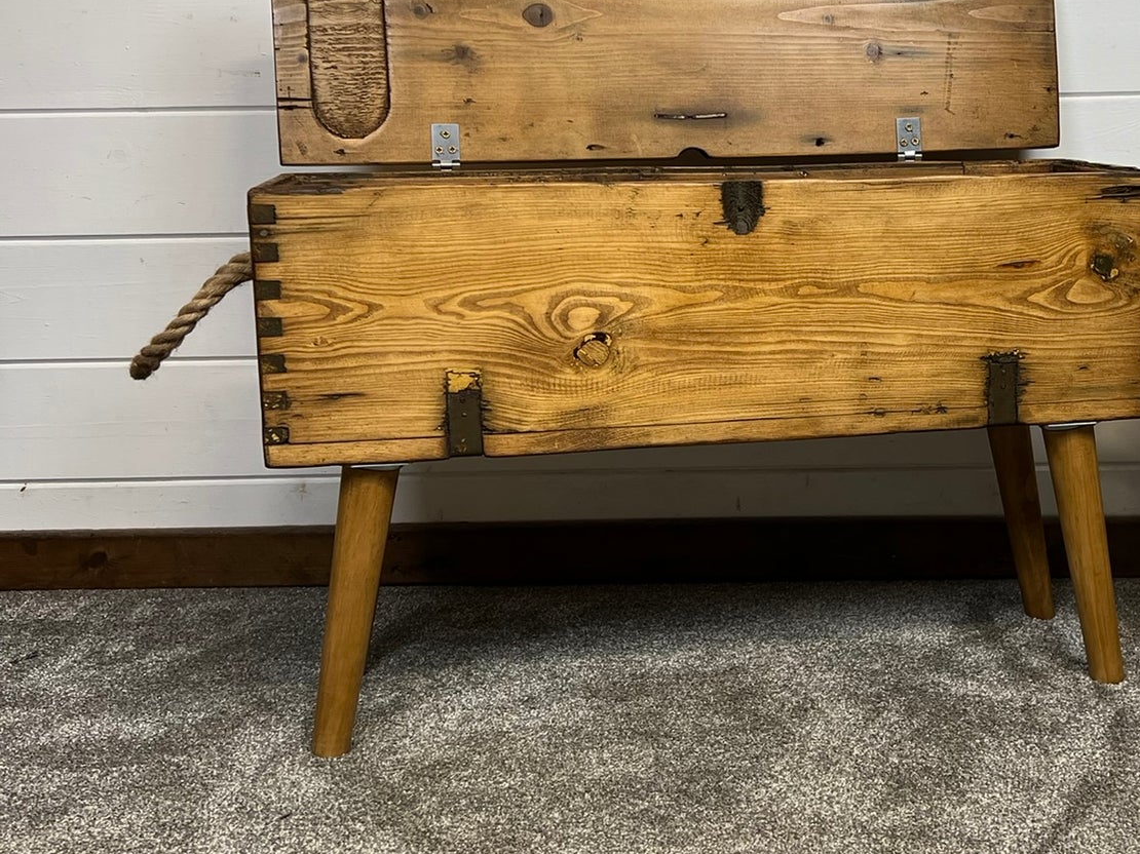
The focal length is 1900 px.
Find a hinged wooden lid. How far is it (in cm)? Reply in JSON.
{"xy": [657, 33], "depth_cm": 173.4}
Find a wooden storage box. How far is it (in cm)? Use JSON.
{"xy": [685, 210], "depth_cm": 152.2}
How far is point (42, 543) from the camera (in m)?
1.917
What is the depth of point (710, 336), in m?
1.540
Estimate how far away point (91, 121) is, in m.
1.845
